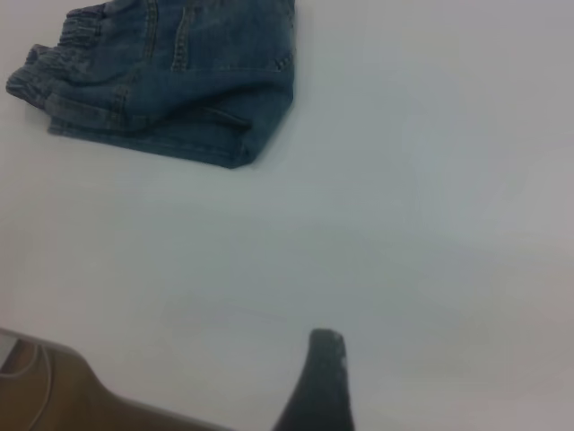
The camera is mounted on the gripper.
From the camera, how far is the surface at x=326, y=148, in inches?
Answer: 21.5 inches.
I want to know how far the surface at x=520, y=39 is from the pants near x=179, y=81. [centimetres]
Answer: 37.5 centimetres.
